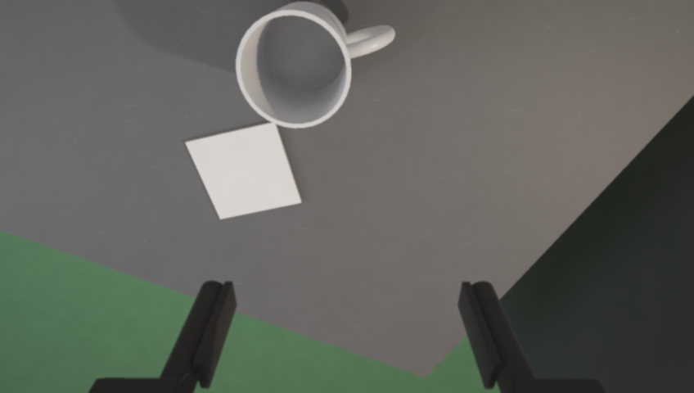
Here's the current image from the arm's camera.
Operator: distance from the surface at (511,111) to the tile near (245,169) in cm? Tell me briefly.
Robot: Approximately 27.3 cm.
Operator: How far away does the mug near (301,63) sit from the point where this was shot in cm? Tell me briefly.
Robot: Roughly 35.6 cm.
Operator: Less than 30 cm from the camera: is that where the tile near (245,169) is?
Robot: No.
